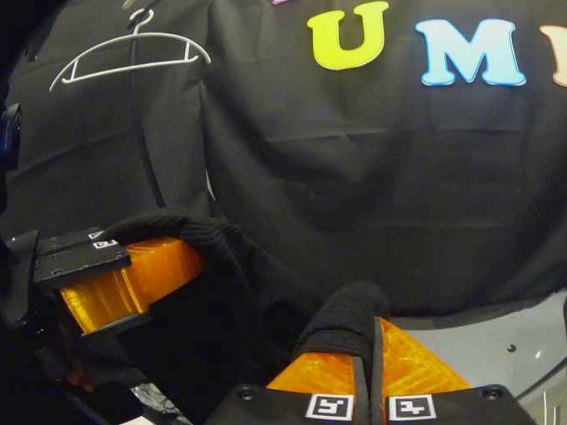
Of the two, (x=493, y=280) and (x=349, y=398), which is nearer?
(x=349, y=398)

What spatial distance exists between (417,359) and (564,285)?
4.585 ft

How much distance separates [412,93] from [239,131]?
0.64m

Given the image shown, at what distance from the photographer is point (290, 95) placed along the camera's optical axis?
33.59 inches

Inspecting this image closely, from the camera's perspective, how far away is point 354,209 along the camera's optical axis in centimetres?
85.9

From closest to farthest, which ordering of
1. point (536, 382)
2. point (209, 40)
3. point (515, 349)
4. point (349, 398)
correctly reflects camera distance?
point (349, 398) → point (536, 382) → point (515, 349) → point (209, 40)

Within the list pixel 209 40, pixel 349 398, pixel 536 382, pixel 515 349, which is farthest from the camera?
pixel 209 40

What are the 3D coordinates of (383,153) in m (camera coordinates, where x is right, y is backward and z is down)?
(0.300, -0.754, -0.207)

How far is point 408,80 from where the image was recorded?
0.65 m

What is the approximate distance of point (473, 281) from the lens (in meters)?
0.77

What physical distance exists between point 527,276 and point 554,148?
2.035ft

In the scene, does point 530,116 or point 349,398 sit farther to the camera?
point 530,116

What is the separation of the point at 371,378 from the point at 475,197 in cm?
80.4

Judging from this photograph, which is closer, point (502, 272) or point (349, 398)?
point (349, 398)

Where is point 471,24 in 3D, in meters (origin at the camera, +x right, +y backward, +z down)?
(0.514, -0.472, -0.696)

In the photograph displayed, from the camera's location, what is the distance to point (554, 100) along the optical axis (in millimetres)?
405

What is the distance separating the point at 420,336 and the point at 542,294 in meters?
0.66

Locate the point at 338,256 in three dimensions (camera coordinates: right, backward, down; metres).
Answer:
(0.196, -0.950, 0.186)

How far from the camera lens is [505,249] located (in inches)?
26.23

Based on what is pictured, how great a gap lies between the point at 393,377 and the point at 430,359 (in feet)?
0.07

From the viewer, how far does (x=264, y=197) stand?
1009 millimetres

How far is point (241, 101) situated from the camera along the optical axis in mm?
944

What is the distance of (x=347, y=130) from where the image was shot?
790 millimetres
